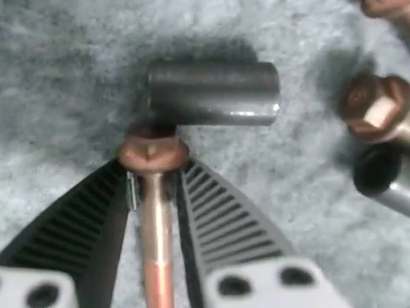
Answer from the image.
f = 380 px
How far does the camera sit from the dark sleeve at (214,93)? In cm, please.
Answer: 9.8 cm
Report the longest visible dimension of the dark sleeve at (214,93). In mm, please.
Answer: 34 mm
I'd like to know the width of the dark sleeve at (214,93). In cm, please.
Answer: 1.8 cm
